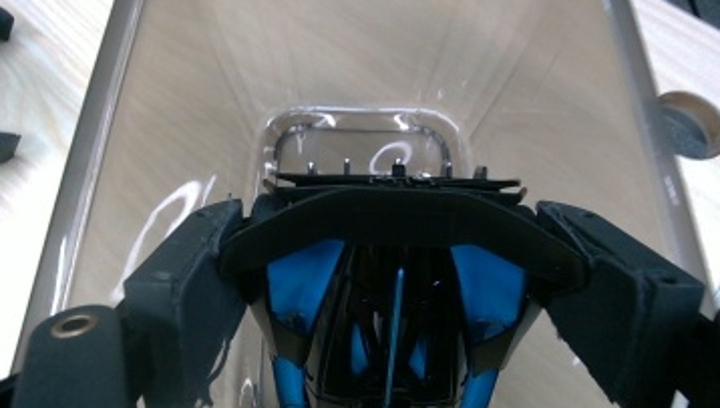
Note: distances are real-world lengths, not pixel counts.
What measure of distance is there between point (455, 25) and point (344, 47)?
0.080 metres

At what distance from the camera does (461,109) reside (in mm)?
278

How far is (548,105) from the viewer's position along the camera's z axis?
11.12 inches

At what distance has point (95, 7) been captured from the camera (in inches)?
11.61

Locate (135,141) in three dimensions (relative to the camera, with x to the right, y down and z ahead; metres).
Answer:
(-0.136, -0.038, 0.260)

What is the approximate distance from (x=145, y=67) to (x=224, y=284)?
25.1 centimetres

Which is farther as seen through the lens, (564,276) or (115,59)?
(115,59)

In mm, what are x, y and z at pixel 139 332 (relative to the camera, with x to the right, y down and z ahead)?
(-33, 19, 64)

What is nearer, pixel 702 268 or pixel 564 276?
pixel 564 276

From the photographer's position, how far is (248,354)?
221 millimetres

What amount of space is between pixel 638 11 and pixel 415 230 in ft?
1.110

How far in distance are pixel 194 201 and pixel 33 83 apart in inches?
5.47

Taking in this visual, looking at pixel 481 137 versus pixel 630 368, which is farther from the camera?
pixel 481 137

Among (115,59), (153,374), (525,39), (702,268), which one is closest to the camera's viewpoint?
(153,374)

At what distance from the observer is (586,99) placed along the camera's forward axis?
0.285 m

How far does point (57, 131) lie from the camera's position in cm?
26.0

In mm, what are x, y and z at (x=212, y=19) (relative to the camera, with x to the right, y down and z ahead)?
(-102, -127, 295)

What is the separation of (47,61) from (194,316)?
29.7 cm

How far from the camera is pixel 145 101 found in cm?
27.0

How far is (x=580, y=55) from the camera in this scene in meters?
0.298

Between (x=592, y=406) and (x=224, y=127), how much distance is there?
0.253 m

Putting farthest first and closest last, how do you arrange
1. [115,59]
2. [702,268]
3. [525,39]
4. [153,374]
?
[525,39]
[115,59]
[702,268]
[153,374]

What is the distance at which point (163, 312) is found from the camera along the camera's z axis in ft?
0.209
